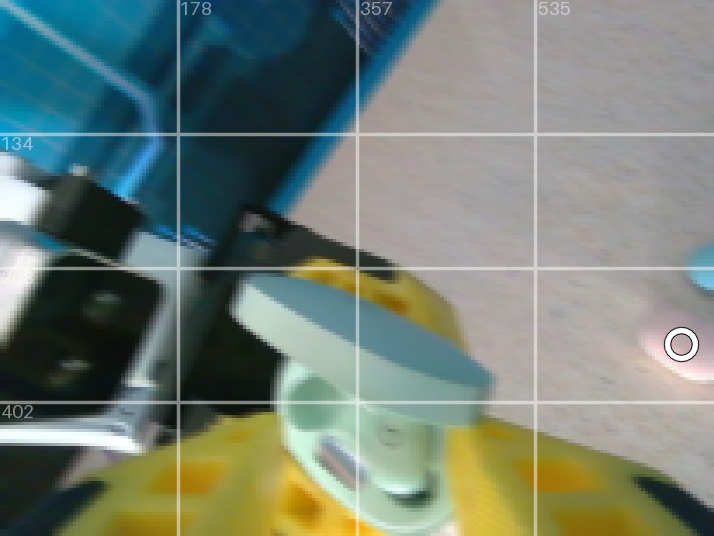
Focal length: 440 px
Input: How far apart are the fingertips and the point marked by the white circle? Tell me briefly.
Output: roughly 33.5 cm
